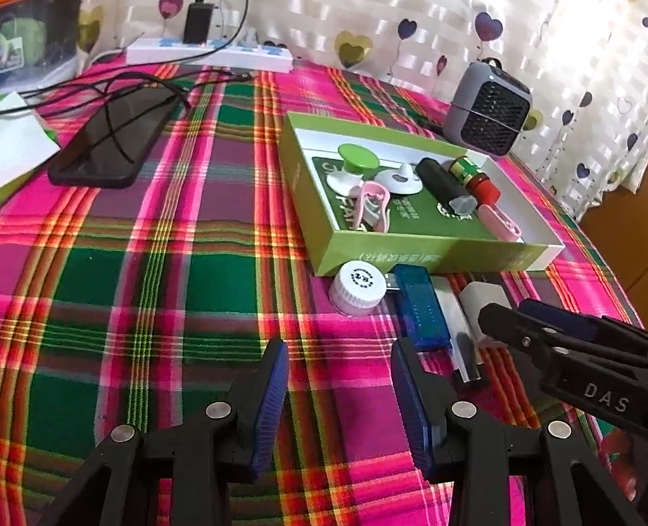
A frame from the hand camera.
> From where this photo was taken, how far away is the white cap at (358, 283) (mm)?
166
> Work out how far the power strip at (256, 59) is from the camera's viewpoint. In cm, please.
39.8
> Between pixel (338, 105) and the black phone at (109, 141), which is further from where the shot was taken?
pixel (338, 105)
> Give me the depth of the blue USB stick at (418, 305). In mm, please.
173
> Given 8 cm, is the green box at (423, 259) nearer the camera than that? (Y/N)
N
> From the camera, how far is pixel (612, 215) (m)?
0.757
